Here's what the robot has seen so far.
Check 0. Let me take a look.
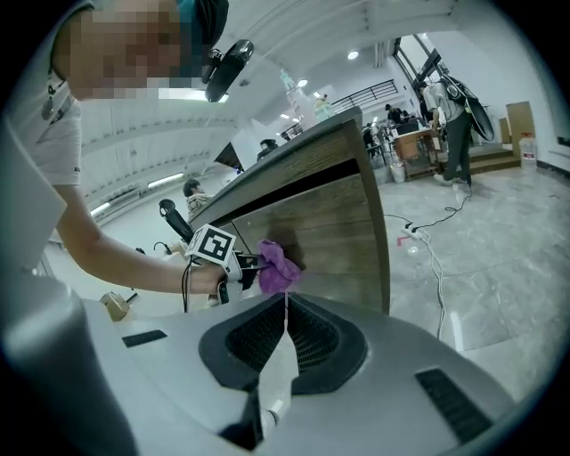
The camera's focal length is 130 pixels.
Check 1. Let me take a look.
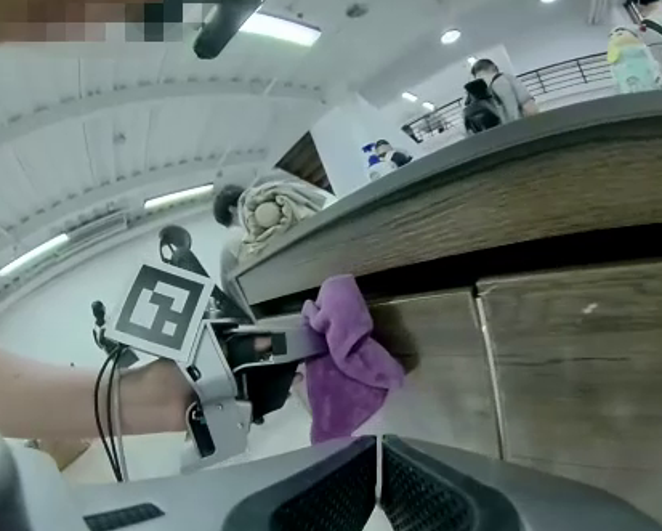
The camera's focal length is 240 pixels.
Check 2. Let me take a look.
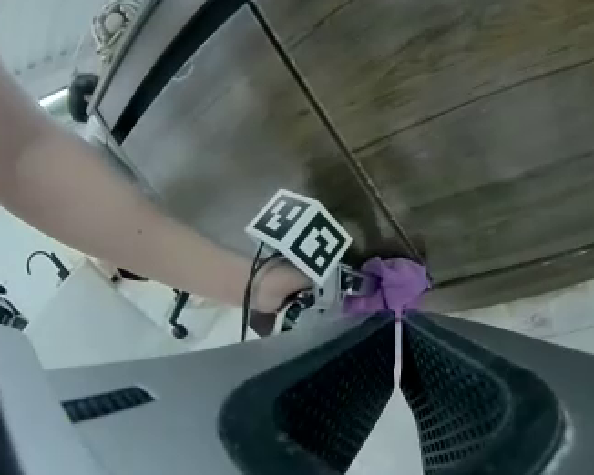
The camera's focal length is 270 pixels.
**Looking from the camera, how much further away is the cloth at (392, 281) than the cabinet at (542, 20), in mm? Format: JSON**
{"estimate_mm": 250}

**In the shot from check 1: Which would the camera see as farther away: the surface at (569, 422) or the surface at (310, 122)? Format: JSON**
{"estimate": "surface at (310, 122)"}

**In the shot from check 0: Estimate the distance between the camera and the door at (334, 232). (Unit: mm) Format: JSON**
{"estimate_mm": 247}

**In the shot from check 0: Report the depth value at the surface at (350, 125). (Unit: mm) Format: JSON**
{"estimate_mm": 149}

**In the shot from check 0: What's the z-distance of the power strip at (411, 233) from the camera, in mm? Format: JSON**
{"estimate_mm": 801}

